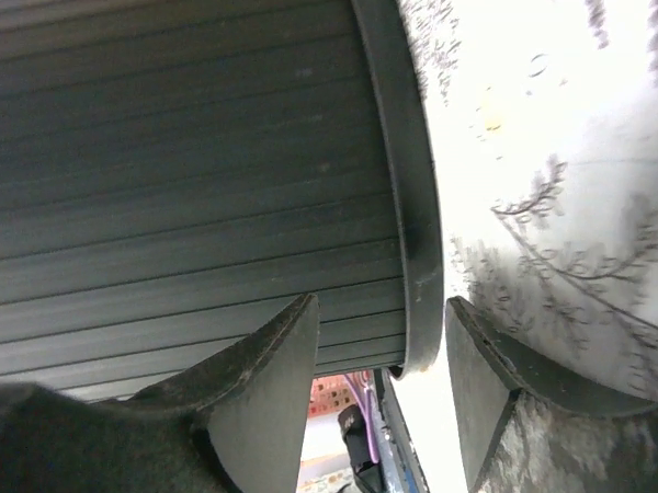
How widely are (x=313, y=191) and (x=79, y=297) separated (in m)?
0.088

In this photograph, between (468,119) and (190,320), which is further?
(190,320)

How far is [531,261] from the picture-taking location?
9.5cm

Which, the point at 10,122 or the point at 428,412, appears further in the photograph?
the point at 428,412

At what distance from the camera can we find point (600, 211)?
0.225ft

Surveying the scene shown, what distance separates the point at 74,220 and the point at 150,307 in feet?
0.122

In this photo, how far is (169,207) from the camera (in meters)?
0.162

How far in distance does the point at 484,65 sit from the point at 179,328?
0.442 feet

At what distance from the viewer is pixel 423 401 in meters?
0.251

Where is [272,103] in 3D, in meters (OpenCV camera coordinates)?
(-0.018, -0.047, 0.158)

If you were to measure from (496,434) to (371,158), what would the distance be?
0.333 ft

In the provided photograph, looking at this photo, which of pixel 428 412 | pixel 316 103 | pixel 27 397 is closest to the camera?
pixel 27 397

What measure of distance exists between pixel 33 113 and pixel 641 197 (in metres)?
0.174

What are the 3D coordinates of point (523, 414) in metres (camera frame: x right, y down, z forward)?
(0.029, 0.025, 0.067)

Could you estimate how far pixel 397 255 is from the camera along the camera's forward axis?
16.8 cm

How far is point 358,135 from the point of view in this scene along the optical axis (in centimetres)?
15.8

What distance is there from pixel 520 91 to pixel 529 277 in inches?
1.53

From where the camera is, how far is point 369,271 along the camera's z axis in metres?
0.170

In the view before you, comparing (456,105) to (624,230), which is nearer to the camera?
(624,230)

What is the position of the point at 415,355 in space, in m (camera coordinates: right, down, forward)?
(0.036, 0.046, 0.195)

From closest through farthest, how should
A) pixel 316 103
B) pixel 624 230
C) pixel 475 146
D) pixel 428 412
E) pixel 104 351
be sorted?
pixel 624 230 → pixel 475 146 → pixel 316 103 → pixel 104 351 → pixel 428 412

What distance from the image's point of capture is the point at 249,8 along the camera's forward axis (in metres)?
0.161

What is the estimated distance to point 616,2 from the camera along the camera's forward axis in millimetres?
57
